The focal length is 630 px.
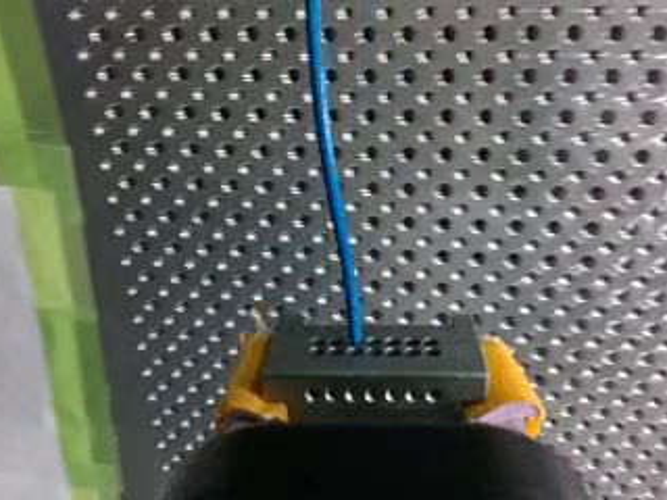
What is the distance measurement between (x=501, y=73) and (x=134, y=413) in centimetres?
32.3

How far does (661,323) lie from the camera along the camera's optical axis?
0.353m

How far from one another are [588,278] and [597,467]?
5.43 inches

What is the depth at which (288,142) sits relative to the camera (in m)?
0.345

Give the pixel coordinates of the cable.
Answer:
[332, 188]

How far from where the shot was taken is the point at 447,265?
14.14 inches

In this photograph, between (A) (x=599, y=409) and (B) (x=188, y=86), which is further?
(A) (x=599, y=409)

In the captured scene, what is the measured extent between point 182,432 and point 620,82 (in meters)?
0.349

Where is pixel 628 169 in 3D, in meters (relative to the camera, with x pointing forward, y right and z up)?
(0.323, 0.154, 0.042)

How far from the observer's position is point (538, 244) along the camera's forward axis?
347 millimetres

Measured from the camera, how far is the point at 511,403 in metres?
0.113

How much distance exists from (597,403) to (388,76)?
23.4 centimetres

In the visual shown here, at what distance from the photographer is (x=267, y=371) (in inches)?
4.57

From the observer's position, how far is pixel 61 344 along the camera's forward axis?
0.424m

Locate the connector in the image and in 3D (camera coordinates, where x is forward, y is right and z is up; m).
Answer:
[374, 365], at (0.115, 0.007, -0.021)

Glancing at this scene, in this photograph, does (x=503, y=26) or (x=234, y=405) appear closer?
(x=234, y=405)

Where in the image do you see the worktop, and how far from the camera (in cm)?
[597,209], 33.3 cm

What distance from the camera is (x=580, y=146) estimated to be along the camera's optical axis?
322 mm

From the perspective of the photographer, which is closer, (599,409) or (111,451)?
(599,409)

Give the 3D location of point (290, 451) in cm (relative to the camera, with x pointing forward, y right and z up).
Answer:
(7.9, -0.5, -2.5)
